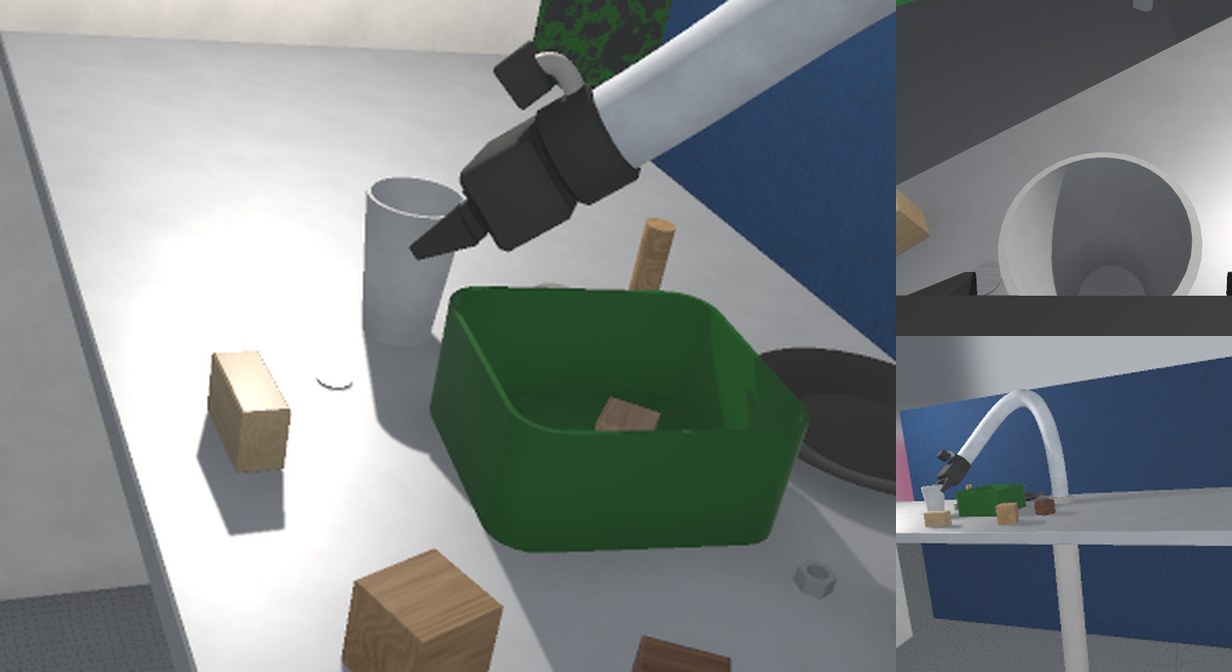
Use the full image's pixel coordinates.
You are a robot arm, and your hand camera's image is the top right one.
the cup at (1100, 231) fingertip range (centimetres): 4.9
